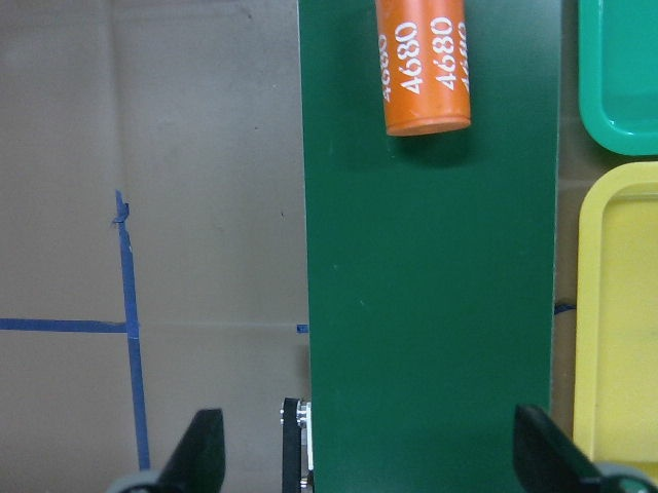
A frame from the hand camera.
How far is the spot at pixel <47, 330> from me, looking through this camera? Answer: 404 mm
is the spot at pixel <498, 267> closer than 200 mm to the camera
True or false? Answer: false
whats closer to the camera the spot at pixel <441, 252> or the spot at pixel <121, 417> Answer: the spot at pixel <441, 252>
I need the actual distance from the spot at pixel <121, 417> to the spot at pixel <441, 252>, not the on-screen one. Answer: 311 mm
